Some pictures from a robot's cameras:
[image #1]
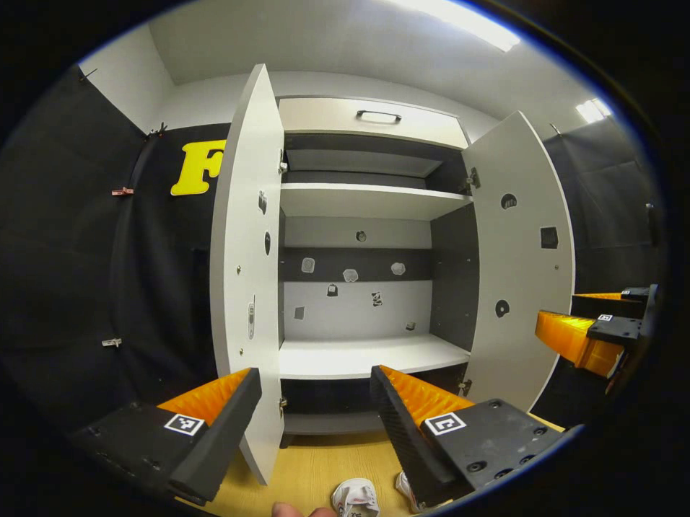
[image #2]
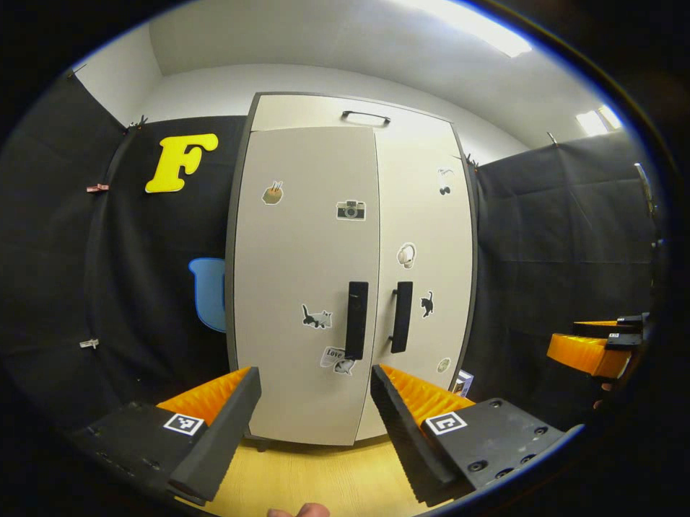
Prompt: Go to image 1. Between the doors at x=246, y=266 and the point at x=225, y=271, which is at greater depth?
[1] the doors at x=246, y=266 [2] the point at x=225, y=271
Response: 1

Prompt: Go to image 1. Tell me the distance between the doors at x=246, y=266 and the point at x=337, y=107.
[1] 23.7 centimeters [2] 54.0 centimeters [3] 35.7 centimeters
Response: 2

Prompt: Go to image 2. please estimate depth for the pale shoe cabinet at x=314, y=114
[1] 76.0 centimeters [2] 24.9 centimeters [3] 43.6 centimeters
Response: 3

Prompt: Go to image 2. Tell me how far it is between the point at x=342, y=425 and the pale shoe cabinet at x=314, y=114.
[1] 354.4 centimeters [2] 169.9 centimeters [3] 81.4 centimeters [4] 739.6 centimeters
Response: 3

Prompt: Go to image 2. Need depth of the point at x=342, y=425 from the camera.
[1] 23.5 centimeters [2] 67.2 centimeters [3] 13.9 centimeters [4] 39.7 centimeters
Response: 4

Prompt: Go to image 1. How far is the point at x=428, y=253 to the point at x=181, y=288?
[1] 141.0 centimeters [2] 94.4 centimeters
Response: 2

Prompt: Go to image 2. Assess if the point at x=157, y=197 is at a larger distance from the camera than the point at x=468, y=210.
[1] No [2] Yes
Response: 2

